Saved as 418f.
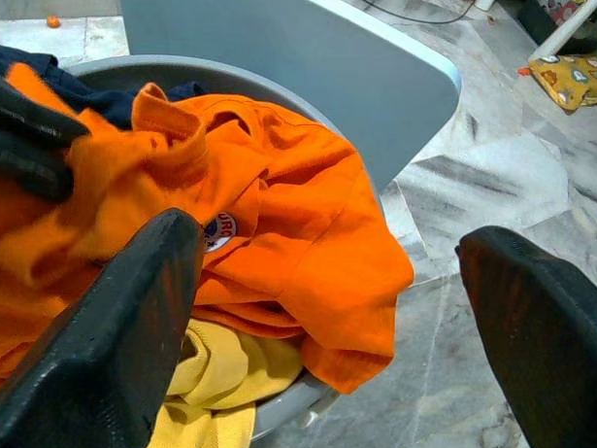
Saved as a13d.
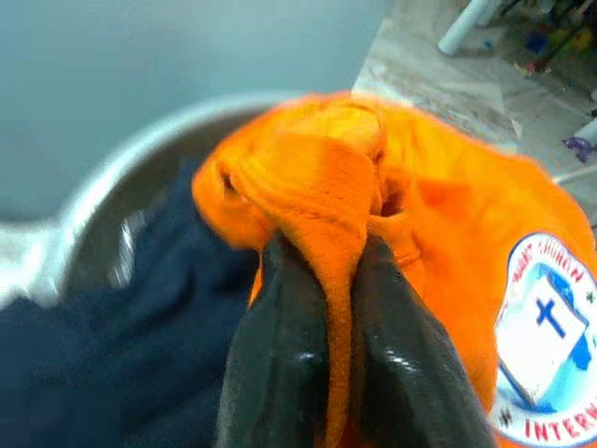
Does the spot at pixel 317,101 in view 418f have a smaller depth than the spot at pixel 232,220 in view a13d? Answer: no
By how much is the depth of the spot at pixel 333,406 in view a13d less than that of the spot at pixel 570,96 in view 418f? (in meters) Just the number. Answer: 1.400
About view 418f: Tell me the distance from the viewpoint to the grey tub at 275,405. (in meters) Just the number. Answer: 0.238
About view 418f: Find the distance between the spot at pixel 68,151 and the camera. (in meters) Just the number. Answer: 0.178
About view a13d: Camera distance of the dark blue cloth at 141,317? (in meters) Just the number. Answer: 0.152
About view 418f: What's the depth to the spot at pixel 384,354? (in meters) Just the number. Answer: 0.234
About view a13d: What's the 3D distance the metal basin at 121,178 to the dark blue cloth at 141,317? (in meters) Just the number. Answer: 0.091
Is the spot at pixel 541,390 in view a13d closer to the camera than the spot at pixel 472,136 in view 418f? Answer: yes
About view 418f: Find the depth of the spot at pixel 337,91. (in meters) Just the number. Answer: 0.403
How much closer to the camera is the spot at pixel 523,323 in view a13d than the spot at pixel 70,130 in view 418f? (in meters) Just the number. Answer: 0.032
